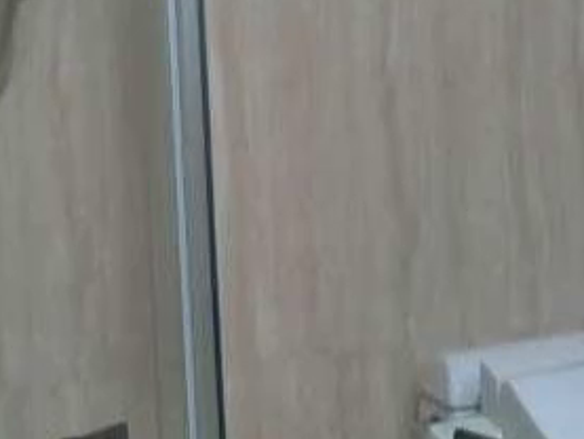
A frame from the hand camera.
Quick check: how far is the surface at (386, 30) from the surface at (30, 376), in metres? ~0.804 m
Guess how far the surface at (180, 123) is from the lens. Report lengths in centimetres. ~80.9 cm
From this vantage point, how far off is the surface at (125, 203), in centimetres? ~118.9 cm
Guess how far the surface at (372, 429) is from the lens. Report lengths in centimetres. ~126.6 cm
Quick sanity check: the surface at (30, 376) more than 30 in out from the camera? yes
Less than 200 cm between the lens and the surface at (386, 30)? yes
